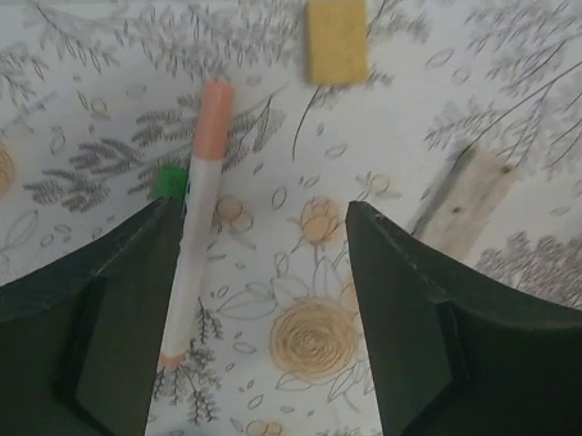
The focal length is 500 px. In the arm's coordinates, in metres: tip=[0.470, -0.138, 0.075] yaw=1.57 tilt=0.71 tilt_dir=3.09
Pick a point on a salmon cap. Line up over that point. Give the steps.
Salmon cap: at (213, 121)
Going straight down, the gripper lands at: (257, 169)
Error right in the picture ≈ -0.017 m
Error up in the picture ≈ 0.021 m
Picture right, in the arm's axes = (cos(yaw), sin(yaw)) = (cos(1.57), sin(1.57)) = (0.001, 1.000)
Picture up, in the arm's axes = (-sin(yaw), cos(yaw)) = (-1.000, 0.001)
Move = error right · picture right + error up · picture up = -0.017 · (0.001, 1.000) + 0.021 · (-1.000, 0.001) = (-0.021, -0.017) m
Goal = tip + move = (0.470, -0.138) + (-0.021, -0.017) = (0.449, -0.155) m
Distance to move = √((-0.021)² + (-0.017)²) = 0.027 m
Lined up before the move (within 0.02 m)? 0.027 ≥ 0.02, so no
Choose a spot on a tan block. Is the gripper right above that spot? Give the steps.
Tan block: at (336, 39)
Going straight down, the gripper lands at: (257, 169)
Error right in the picture ≈ 0.030 m
Error up in the picture ≈ 0.052 m
Picture right, in the arm's axes = (cos(yaw), sin(yaw)) = (cos(1.57), sin(1.57)) = (0.001, 1.000)
Picture up, in the arm's axes = (-sin(yaw), cos(yaw)) = (-1.000, 0.001)
Move = error right · picture right + error up · picture up = 0.030 · (0.001, 1.000) + 0.052 · (-1.000, 0.001) = (-0.052, 0.030) m
Goal = tip + move = (0.470, -0.138) + (-0.052, 0.030) = (0.418, -0.108) m
Distance to move = √((-0.052)² + 0.030²) = 0.060 m
Lined up (within 0.02 m)? 0.060 ≥ 0.02, so no
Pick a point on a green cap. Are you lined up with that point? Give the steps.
Green cap: at (169, 180)
Going straight down, the gripper lands at: (257, 169)
Error right in the picture ≈ -0.035 m
Error up in the picture ≈ -0.004 m
Picture right, in the arm's axes = (cos(yaw), sin(yaw)) = (cos(1.57), sin(1.57)) = (0.001, 1.000)
Picture up, in the arm's axes = (-sin(yaw), cos(yaw)) = (-1.000, 0.001)
Move = error right · picture right + error up · picture up = -0.035 · (0.001, 1.000) + (-0.004) · (-1.000, 0.001) = (0.004, -0.035) m
Goal = tip + move = (0.470, -0.138) + (0.004, -0.035) = (0.474, -0.173) m
Distance to move = √(0.004² + (-0.035)²) = 0.035 m
Lined up (within 0.02 m)? 0.035 ≥ 0.02, so no
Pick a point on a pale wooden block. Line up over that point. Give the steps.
Pale wooden block: at (469, 200)
Going straight down, the gripper lands at: (257, 169)
Error right in the picture ≈ 0.085 m
Error up in the picture ≈ -0.011 m
Picture right, in the arm's axes = (cos(yaw), sin(yaw)) = (cos(1.57), sin(1.57)) = (0.001, 1.000)
Picture up, in the arm's axes = (-sin(yaw), cos(yaw)) = (-1.000, 0.001)
Move = error right · picture right + error up · picture up = 0.085 · (0.001, 1.000) + (-0.011) · (-1.000, 0.001) = (0.011, 0.085) m
Goal = tip + move = (0.470, -0.138) + (0.011, 0.085) = (0.481, -0.053) m
Distance to move = √(0.011² + 0.085²) = 0.086 m
Lined up before the move (within 0.02 m)? 0.086 ≥ 0.02, so no
